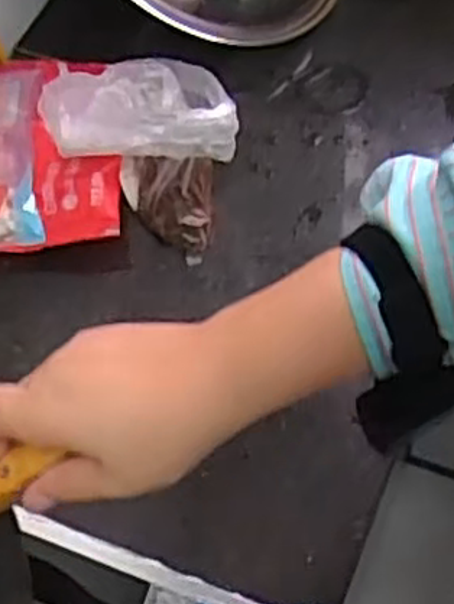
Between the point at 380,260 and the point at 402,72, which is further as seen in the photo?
the point at 402,72

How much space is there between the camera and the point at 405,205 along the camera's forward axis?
0.462 m

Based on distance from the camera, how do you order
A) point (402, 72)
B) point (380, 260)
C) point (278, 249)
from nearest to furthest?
point (380, 260) → point (278, 249) → point (402, 72)

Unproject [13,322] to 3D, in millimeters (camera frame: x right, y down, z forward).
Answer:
(-194, 19, 888)

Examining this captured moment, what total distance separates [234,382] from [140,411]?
0.048 m

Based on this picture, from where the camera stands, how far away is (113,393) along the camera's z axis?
46.5 cm

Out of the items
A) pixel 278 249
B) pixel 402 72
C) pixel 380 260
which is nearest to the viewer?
pixel 380 260

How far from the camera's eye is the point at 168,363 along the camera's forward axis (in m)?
0.467

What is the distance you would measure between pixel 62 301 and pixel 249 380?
1.519 ft

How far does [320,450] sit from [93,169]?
1.139ft

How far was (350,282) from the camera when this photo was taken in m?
0.450

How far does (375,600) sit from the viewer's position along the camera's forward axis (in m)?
1.457

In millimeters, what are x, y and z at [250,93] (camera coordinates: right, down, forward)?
(27, -227, 1018)

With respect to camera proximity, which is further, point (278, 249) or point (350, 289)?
point (278, 249)

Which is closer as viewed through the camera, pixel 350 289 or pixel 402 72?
pixel 350 289

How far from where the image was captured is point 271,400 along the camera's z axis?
0.457 meters

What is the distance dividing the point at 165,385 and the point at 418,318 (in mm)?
126

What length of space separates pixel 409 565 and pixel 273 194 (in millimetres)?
795

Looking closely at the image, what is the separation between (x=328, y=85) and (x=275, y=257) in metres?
0.231

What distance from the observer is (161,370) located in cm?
46.6

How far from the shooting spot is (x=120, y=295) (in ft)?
2.917

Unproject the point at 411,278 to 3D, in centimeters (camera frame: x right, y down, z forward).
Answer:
(8.5, -1.1, 43.0)

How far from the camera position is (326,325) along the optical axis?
45.0 cm
